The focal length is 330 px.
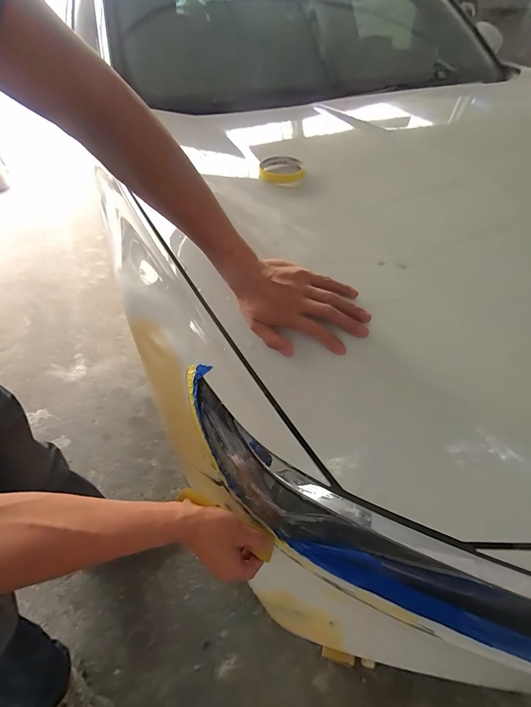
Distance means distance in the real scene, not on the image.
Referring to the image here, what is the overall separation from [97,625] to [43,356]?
1.186 meters

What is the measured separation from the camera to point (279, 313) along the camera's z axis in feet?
1.331

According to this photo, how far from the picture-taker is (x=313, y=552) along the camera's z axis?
43.2cm

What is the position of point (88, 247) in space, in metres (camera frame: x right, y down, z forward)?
(-1.280, -0.764, 2.376)

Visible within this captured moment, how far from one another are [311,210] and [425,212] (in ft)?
3.485

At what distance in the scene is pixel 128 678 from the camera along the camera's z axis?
801 millimetres

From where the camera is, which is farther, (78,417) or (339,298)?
(78,417)

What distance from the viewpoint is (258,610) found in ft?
2.894

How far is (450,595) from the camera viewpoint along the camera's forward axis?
424 millimetres

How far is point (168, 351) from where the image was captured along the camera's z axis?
66.3 cm

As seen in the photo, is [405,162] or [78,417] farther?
[78,417]

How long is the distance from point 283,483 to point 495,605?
322 mm

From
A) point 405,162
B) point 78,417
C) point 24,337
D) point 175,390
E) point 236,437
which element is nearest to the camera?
point 236,437

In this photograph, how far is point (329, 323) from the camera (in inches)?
15.36

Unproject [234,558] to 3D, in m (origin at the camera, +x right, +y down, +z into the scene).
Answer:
(-0.038, 0.251, 0.401)

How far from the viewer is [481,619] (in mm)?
417

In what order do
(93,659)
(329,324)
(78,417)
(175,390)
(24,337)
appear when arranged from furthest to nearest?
1. (24,337)
2. (78,417)
3. (93,659)
4. (175,390)
5. (329,324)

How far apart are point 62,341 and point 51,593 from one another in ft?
3.761

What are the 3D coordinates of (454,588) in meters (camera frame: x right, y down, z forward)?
(0.246, 0.306, 0.427)

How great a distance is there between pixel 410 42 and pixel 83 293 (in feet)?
7.882

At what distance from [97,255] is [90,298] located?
1.820 feet

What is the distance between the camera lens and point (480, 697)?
2.494 ft
